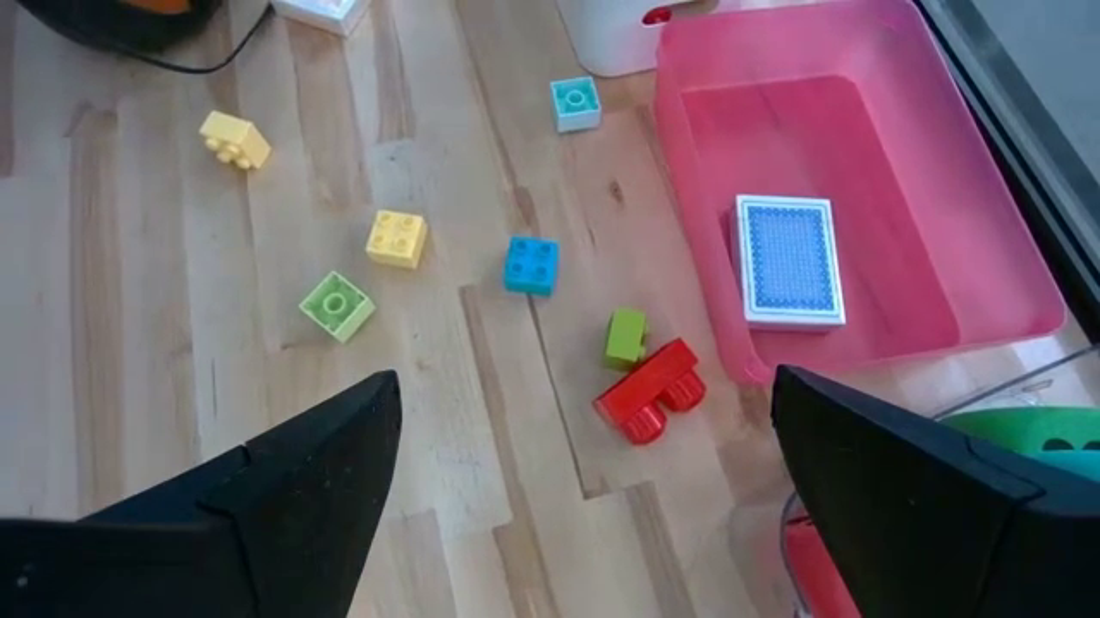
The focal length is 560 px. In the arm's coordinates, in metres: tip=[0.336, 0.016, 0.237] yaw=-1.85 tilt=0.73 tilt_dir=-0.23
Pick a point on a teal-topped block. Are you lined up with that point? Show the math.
Teal-topped block: at (576, 103)
Spot straight below the gripper: (583, 482)
Gap right in the picture ≈ 0.000 m
Gap up in the picture ≈ 0.265 m
Picture right, in the arm's axes = (cos(yaw), sin(yaw)) = (cos(-1.85), sin(-1.85)) = (-0.276, -0.961)
Picture up, in the arm's axes = (-sin(yaw), cos(yaw)) = (0.961, -0.276)
Move = gap right * picture right + gap up * picture up = 0.000 * (-0.276, -0.961) + 0.265 * (0.961, -0.276) = (0.255, -0.073) m
New position = tip + move = (0.336, 0.016) + (0.255, -0.073) = (0.591, -0.057) m
Length of the move = sqrt(0.255^2 + (-0.073)^2) = 0.265 m
Lined up (within 0.02 m)? 0.265 >= 0.02, so no
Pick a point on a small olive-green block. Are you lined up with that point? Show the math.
Small olive-green block: at (626, 335)
Spot straight below the gripper: (583, 482)
Gap right in the picture ≈ 0.027 m
Gap up in the picture ≈ 0.084 m
Picture right, in the arm's axes = (cos(yaw), sin(yaw)) = (cos(-1.85), sin(-1.85)) = (-0.276, -0.961)
Picture up, in the arm's axes = (-sin(yaw), cos(yaw)) = (0.961, -0.276)
Move = gap right * picture right + gap up * picture up = 0.027 * (-0.276, -0.961) + 0.084 * (0.961, -0.276) = (0.073, -0.049) m
New position = tip + move = (0.336, 0.016) + (0.073, -0.049) = (0.409, -0.033) m
Length of the move = sqrt(0.073^2 + (-0.049)^2) = 0.088 m
Lined up (within 0.02 m)? 0.088 >= 0.02, so no
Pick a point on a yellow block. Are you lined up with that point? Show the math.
Yellow block: at (396, 239)
Spot straight below the gripper: (583, 482)
Gap right in the picture ≈ -0.121 m
Gap up in the picture ≈ 0.151 m
Picture right, in the arm's axes = (cos(yaw), sin(yaw)) = (cos(-1.85), sin(-1.85)) = (-0.276, -0.961)
Picture up, in the arm's axes = (-sin(yaw), cos(yaw)) = (0.961, -0.276)
Move = gap right * picture right + gap up * picture up = -0.121 * (-0.276, -0.961) + 0.151 * (0.961, -0.276) = (0.179, 0.075) m
New position = tip + move = (0.336, 0.016) + (0.179, 0.075) = (0.515, 0.091) m
Length of the move = sqrt(0.179^2 + 0.075^2) = 0.194 m
Lined up (within 0.02 m)? 0.194 >= 0.02, so no
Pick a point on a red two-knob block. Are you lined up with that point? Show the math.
Red two-knob block: at (650, 393)
Spot straight below the gripper: (583, 482)
Gap right in the picture ≈ 0.039 m
Gap up in the picture ≈ 0.048 m
Picture right, in the arm's axes = (cos(yaw), sin(yaw)) = (cos(-1.85), sin(-1.85)) = (-0.276, -0.961)
Picture up, in the arm's axes = (-sin(yaw), cos(yaw)) = (0.961, -0.276)
Move = gap right * picture right + gap up * picture up = 0.039 * (-0.276, -0.961) + 0.048 * (0.961, -0.276) = (0.035, -0.051) m
New position = tip + move = (0.336, 0.016) + (0.035, -0.051) = (0.371, -0.035) m
Length of the move = sqrt(0.035^2 + (-0.051)^2) = 0.062 m
Lined up (within 0.02 m)? 0.062 >= 0.02, so no
